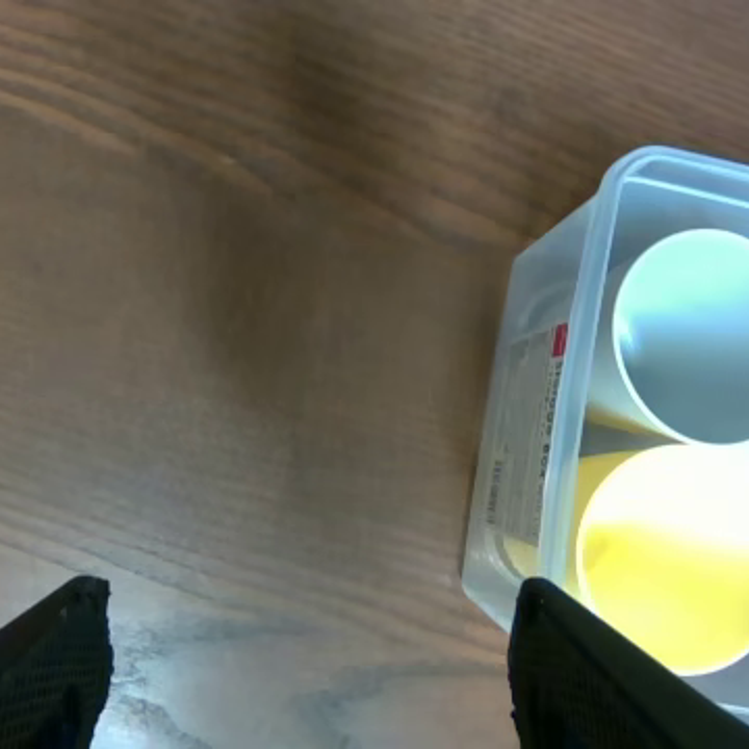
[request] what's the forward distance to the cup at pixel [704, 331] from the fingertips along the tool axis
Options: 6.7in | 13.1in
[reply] 6.7in
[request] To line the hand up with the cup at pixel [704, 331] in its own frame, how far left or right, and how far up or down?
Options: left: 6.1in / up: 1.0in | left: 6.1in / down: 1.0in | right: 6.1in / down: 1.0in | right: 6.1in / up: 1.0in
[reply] right: 6.1in / down: 1.0in
